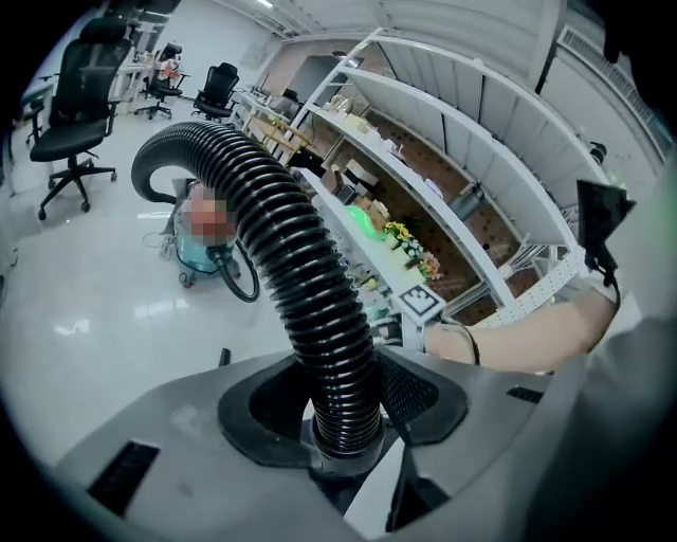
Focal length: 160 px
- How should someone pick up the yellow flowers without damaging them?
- Gently, by the stems or base
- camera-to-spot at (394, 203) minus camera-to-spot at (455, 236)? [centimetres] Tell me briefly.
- Looks like 29.5 centimeters.
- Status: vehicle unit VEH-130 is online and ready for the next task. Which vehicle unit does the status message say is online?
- The status message says vehicle unit VEH-130 is online.
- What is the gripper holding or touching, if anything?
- A black ribbed hose
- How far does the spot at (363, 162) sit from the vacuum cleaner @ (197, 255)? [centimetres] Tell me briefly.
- Approximately 162.5 centimeters.
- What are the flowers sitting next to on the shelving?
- The flowers are next to a bright green object.
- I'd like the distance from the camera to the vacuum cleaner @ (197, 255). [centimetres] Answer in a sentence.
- I'd estimate 59.7 centimeters.
